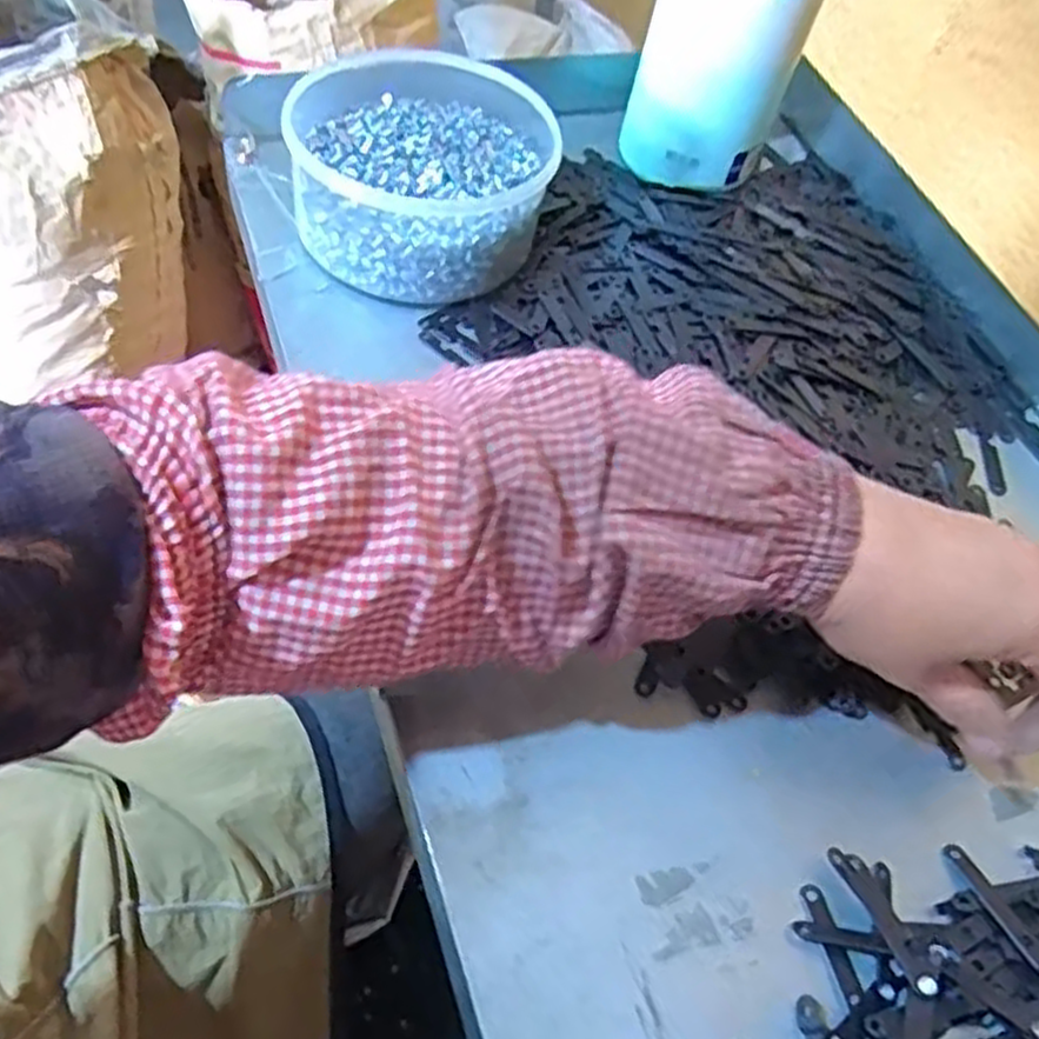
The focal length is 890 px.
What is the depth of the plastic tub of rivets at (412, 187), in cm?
52.1
